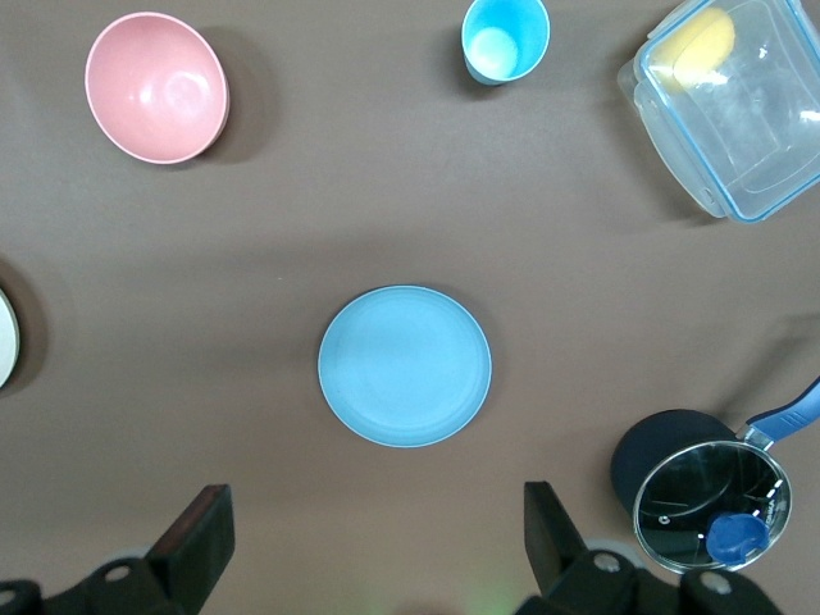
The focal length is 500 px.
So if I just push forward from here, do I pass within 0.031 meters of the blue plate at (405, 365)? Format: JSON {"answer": false}
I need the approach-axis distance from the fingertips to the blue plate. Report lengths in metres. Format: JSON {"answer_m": 0.424}
